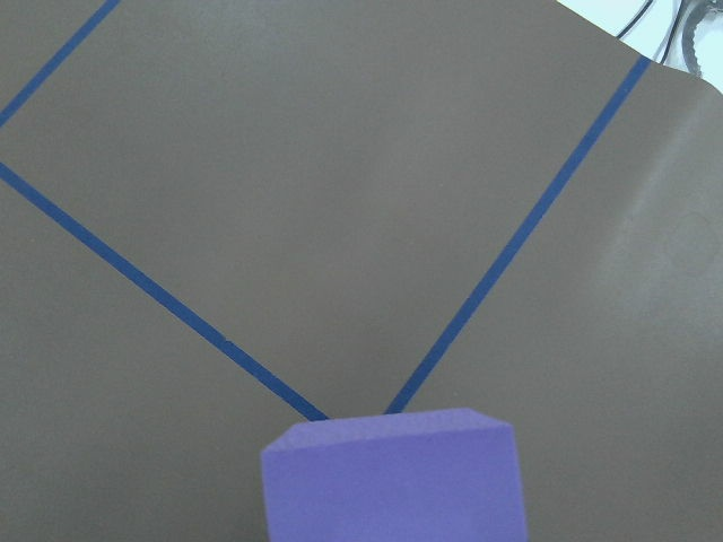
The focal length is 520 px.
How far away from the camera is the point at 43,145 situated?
428 millimetres

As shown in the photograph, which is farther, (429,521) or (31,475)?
(31,475)

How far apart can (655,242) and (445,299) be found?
171mm

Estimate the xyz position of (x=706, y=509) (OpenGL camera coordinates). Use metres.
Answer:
(0.246, -0.169, -0.370)

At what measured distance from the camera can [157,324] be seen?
399 millimetres

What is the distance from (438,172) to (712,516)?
32.0cm

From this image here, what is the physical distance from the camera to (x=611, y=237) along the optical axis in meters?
0.41

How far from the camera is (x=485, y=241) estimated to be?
0.41 m

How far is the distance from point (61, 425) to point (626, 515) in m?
0.41

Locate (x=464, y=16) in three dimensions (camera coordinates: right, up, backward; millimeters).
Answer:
(88, 219, -447)

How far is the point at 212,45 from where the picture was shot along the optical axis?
444 millimetres

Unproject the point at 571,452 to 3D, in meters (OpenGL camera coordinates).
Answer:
(0.151, -0.130, -0.379)

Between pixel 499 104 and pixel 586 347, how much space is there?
205mm

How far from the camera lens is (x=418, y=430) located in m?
0.13

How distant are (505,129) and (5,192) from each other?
407mm

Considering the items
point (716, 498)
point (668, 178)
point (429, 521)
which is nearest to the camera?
point (429, 521)

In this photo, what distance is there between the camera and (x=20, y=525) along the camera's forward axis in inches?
14.60

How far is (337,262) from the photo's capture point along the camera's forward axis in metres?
0.41

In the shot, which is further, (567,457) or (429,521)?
(567,457)

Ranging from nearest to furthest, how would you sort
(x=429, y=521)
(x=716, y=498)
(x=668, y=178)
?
(x=429, y=521)
(x=716, y=498)
(x=668, y=178)

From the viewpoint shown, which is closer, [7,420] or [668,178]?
[7,420]

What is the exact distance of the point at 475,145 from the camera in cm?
42.4

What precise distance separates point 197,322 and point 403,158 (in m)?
0.21
